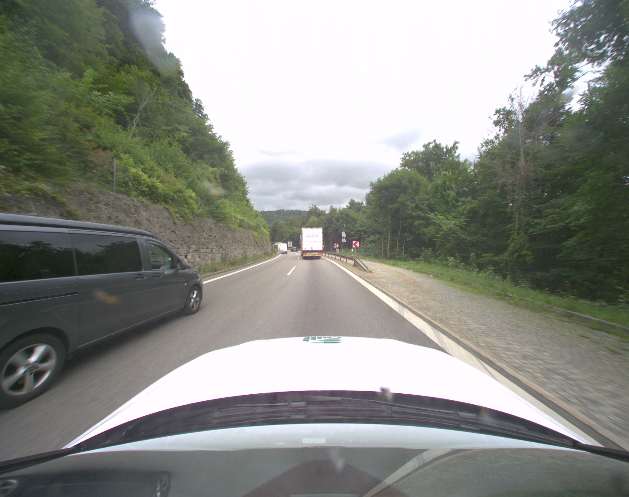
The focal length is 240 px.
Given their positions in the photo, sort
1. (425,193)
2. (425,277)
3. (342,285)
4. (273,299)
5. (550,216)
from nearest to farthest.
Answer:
(273,299) → (342,285) → (550,216) → (425,277) → (425,193)

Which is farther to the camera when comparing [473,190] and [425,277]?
[473,190]

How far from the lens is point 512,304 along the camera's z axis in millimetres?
7463

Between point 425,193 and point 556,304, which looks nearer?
point 556,304

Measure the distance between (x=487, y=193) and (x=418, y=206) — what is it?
298 inches

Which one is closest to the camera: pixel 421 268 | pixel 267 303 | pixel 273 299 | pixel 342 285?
pixel 267 303

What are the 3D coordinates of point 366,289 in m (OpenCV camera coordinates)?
(1.67, 1.50, 8.36)

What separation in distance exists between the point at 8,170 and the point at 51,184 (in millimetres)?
1027

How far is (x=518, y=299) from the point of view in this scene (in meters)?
7.59

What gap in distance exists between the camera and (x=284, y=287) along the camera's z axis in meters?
9.18

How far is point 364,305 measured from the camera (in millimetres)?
5998

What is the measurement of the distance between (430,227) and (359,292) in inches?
989

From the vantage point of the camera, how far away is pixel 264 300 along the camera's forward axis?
6.90m

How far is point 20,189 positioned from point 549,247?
27.2m

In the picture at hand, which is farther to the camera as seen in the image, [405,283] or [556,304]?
[405,283]

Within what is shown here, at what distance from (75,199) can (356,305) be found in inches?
381

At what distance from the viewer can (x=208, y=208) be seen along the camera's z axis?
18.5 meters

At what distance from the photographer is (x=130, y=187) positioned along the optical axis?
1090 centimetres

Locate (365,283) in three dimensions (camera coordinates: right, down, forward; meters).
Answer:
(1.94, 1.50, 9.87)

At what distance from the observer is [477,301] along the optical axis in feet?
24.8

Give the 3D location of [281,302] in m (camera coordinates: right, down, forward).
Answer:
(-1.06, 1.56, 6.63)

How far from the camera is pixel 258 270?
16.6 metres

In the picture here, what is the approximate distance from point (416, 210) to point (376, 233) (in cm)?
3410
